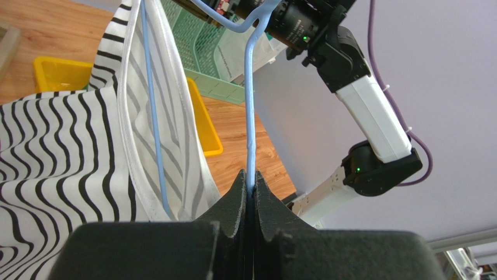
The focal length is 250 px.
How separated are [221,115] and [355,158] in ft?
1.646

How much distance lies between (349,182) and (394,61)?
0.496 m

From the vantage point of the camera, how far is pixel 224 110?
0.892 m

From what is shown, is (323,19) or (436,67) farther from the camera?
(436,67)

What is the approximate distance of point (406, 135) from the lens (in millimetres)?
406

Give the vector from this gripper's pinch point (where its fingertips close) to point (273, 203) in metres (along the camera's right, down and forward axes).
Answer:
(0.009, 0.004, -0.056)

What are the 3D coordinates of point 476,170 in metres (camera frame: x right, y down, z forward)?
(0.609, 0.076, 0.677)

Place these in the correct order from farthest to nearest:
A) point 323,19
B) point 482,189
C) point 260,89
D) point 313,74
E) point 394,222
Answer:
point 260,89
point 313,74
point 394,222
point 482,189
point 323,19

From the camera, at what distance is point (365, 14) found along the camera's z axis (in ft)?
2.616

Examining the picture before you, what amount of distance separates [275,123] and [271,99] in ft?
0.320

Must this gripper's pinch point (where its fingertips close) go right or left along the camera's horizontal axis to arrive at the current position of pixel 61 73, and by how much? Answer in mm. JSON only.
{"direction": "left", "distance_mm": 384}

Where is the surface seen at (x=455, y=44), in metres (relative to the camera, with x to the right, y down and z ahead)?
(0.553, -0.266, 0.677)

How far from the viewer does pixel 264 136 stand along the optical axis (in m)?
0.992

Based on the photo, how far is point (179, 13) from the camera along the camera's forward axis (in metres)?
0.721

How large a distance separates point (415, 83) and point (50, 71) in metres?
0.912

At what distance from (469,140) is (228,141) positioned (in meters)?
0.687

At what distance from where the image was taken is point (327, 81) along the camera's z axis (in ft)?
1.155

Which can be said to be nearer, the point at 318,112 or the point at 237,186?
the point at 237,186

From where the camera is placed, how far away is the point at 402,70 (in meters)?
0.753

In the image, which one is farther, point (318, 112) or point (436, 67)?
point (318, 112)

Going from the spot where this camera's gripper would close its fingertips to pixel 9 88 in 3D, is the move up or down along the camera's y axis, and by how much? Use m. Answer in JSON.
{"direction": "up", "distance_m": 0.117}

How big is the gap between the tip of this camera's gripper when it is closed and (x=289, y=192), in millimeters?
809

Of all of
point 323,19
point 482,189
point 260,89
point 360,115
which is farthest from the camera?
point 260,89

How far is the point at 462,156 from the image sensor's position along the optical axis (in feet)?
2.268

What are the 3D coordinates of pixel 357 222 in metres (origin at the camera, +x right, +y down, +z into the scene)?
(0.364, 0.279, 0.868)

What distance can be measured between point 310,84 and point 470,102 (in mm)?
462

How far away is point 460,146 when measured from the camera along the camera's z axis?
69.0 centimetres
